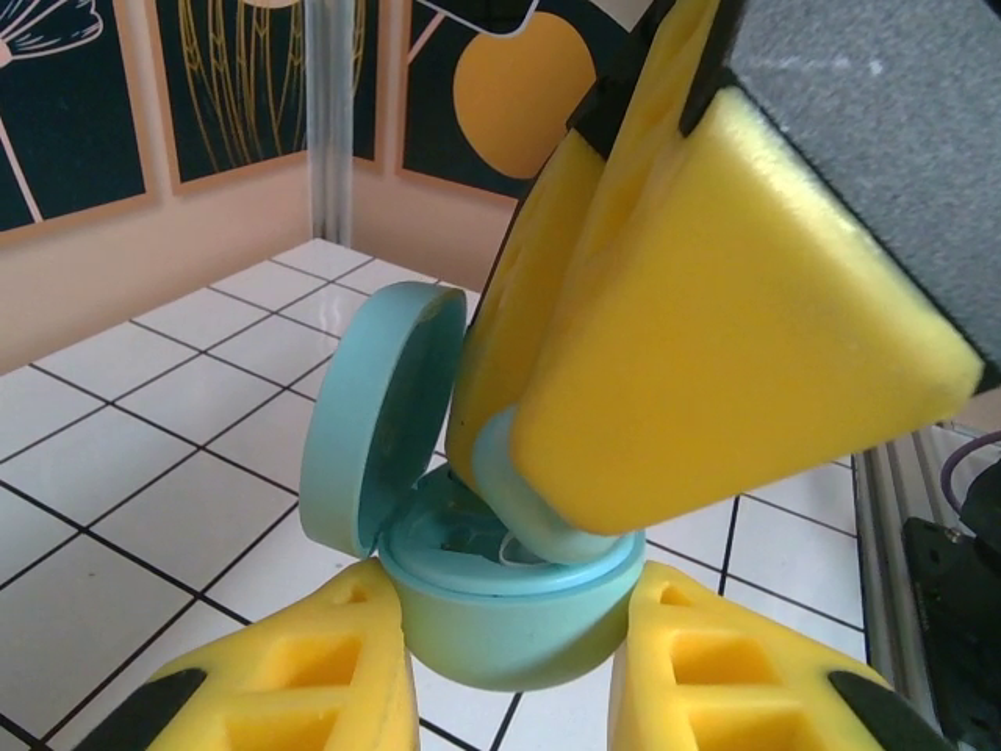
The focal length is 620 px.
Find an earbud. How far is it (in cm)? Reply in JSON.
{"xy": [540, 509], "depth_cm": 7.2}
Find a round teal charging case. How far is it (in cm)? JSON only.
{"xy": [501, 618], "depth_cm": 7.8}
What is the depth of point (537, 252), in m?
0.093
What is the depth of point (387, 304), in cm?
8.5
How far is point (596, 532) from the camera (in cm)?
6.6
